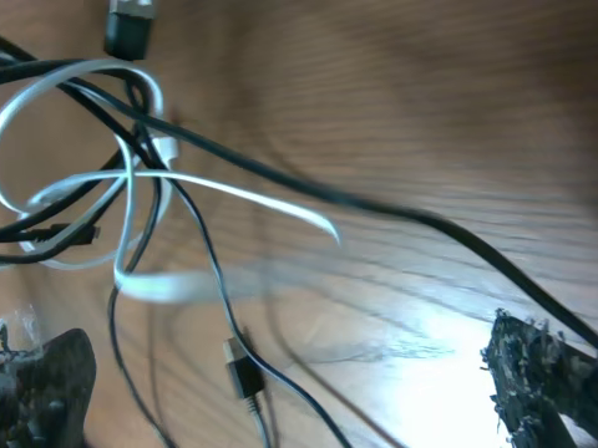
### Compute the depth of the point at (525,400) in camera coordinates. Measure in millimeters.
85

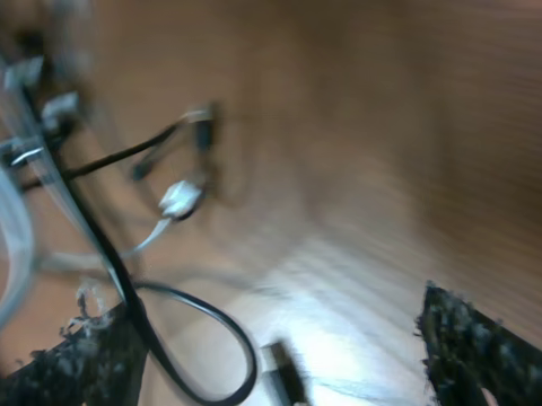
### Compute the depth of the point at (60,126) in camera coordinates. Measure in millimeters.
316

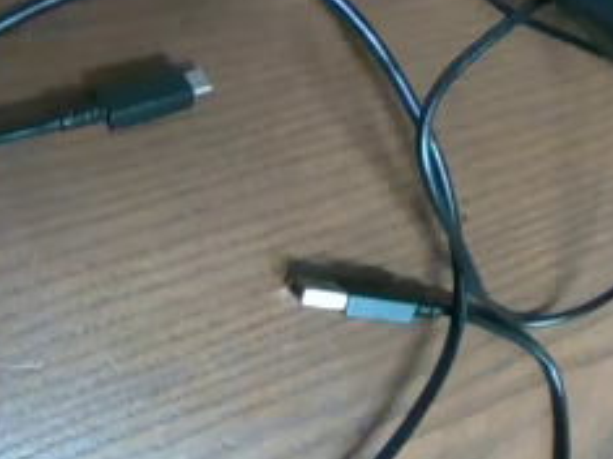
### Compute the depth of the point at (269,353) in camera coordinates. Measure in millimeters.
235

